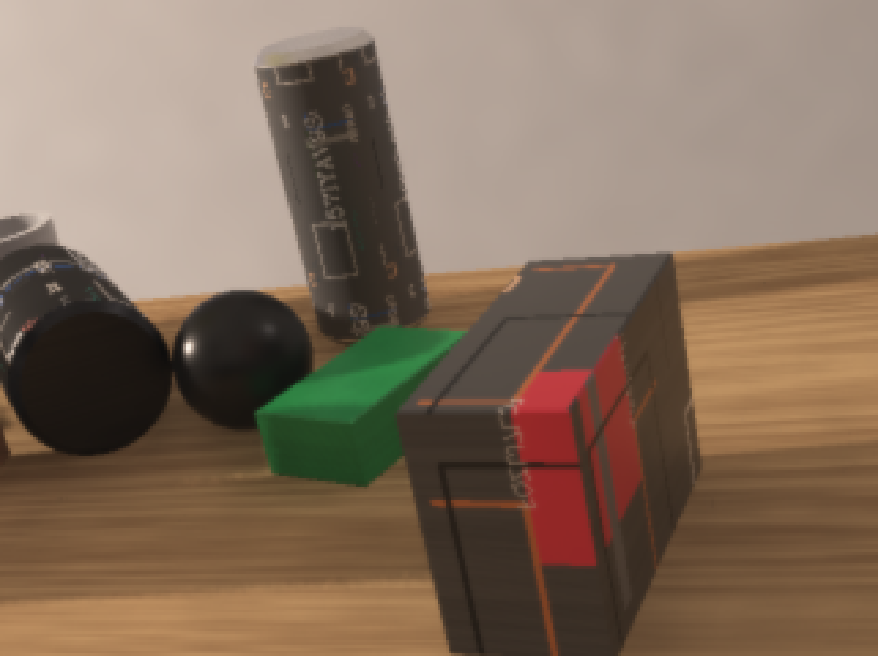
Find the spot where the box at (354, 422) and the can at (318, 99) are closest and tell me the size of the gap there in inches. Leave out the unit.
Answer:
1.9
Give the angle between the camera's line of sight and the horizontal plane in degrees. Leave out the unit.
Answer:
20
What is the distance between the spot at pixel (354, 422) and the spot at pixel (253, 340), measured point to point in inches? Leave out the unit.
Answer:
2.7
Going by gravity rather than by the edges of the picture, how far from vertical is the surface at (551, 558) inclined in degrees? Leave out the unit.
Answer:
0
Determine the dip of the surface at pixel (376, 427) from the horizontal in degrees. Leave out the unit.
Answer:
89
